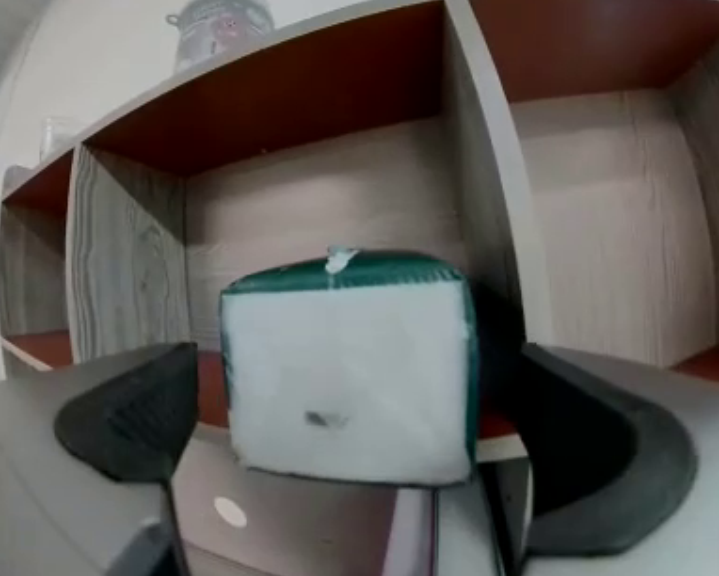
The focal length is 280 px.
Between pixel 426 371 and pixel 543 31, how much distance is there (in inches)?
7.79

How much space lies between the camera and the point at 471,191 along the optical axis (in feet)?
0.526

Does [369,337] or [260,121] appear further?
[260,121]

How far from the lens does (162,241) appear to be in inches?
10.43

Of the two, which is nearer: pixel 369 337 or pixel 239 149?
pixel 369 337

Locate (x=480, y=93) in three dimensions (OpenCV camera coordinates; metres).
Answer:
(0.053, -0.078, 0.095)

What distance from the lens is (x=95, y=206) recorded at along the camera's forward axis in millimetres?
186

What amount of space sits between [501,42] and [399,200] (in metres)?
0.144

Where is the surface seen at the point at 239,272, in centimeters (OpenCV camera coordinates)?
(-12.2, -1.3, 27.9)

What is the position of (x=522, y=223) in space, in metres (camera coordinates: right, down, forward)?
(0.062, -0.022, 0.099)

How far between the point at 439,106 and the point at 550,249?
151mm

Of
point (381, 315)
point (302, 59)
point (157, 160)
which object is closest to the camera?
point (381, 315)

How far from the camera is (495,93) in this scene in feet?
0.305

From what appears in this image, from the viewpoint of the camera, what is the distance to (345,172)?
0.799 feet

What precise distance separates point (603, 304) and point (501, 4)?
23.4 cm

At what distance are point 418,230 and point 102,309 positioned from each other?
0.284 metres

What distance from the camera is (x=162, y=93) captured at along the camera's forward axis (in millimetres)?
134

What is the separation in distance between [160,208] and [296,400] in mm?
279

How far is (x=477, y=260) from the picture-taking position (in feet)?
0.598

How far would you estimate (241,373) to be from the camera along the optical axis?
3.74 inches

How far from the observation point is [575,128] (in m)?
0.190

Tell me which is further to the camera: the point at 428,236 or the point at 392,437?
the point at 428,236

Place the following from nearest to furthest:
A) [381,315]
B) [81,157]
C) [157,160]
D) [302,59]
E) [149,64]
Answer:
1. [381,315]
2. [302,59]
3. [81,157]
4. [157,160]
5. [149,64]
